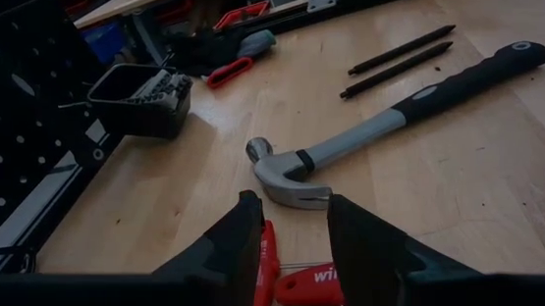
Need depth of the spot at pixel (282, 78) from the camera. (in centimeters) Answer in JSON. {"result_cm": 45.1}
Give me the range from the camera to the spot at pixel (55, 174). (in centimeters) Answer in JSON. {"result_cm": 37.9}
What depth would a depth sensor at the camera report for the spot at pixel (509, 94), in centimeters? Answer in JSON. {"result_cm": 28.7}
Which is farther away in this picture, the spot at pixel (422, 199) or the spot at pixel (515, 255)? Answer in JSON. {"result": "spot at pixel (422, 199)"}
